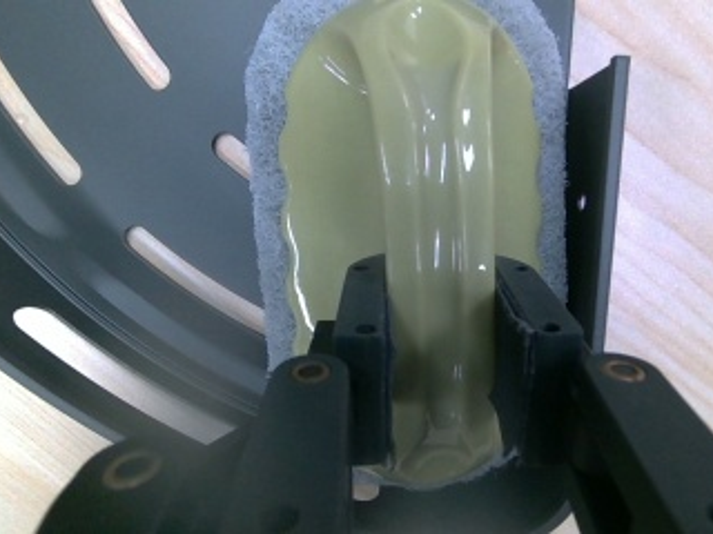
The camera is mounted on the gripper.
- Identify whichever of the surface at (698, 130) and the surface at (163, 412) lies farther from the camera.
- Farther: the surface at (163, 412)
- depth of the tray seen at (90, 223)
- The depth is 6.2 in.
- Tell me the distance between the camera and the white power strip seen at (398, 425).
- I'd need a view that shows the white power strip, and this one doesn't.
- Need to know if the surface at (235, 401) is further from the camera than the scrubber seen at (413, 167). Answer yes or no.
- yes
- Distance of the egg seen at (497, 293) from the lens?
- There isn't an egg in this view.
